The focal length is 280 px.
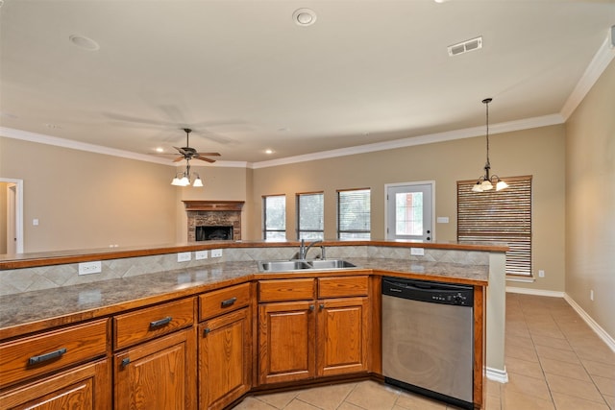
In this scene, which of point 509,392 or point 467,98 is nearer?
point 509,392

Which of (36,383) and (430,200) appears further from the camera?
(430,200)

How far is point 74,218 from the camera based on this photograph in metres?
5.61

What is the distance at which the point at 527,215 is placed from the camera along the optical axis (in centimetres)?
457

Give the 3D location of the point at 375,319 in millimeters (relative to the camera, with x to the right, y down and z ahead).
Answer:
(545, 920, 2264)

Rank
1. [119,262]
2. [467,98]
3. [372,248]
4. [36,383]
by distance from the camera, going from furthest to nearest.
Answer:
[467,98], [372,248], [119,262], [36,383]

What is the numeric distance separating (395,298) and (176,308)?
154cm

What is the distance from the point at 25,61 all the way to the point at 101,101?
0.95 meters

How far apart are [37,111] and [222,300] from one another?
433 cm

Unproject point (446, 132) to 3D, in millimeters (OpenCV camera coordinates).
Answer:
(2527, -1312, 5121)

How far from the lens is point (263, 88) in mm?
3344

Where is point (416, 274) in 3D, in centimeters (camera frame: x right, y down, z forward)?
(81, 51, 208)

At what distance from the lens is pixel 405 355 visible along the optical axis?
84.2 inches

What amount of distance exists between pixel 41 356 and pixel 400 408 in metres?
2.09

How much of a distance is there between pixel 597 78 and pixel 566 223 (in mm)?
2235

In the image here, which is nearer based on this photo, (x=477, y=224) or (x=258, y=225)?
(x=477, y=224)

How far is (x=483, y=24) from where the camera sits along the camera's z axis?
221cm

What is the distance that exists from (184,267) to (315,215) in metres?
4.78

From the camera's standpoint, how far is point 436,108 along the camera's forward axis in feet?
13.0

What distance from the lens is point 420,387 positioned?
2.09 m

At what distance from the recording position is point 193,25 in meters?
2.21

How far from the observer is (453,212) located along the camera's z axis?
5102 millimetres

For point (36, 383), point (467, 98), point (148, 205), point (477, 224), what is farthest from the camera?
point (148, 205)
